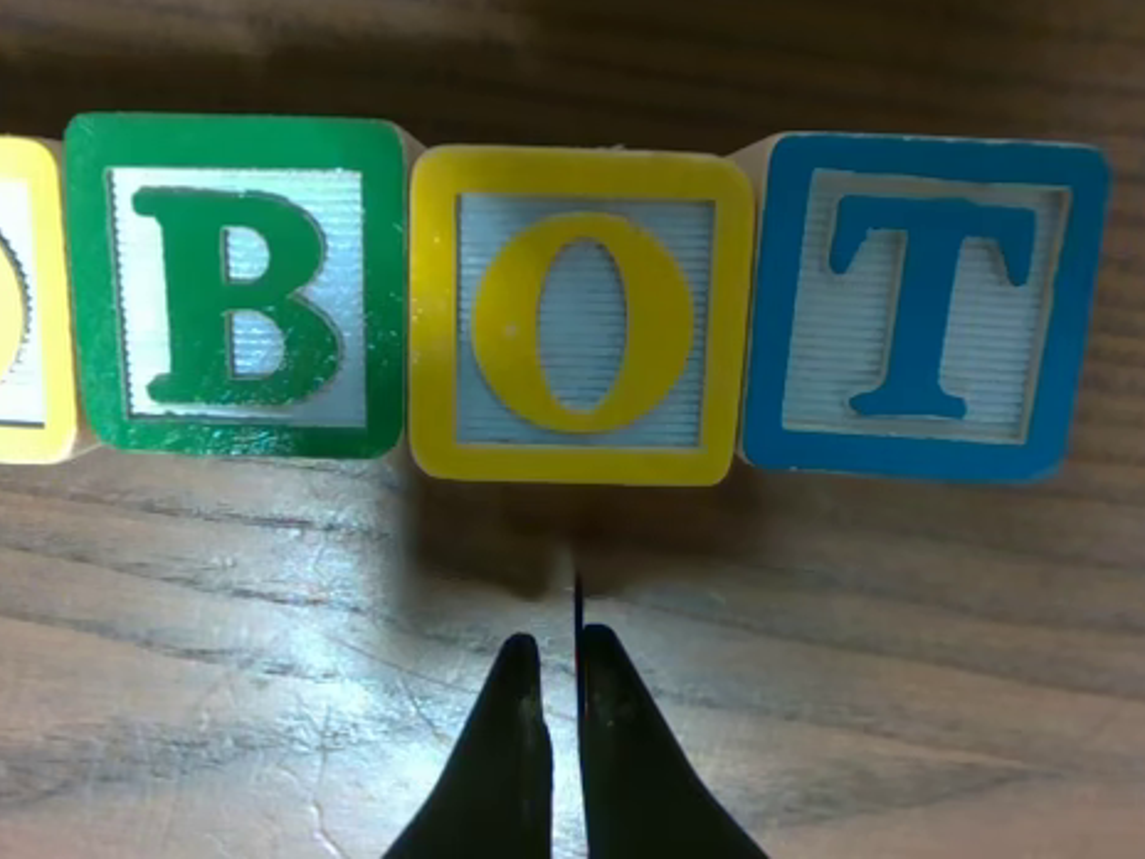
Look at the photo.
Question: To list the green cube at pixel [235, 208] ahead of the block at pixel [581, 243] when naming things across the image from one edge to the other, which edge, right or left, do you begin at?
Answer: left

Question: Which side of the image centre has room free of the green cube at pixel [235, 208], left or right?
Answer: right

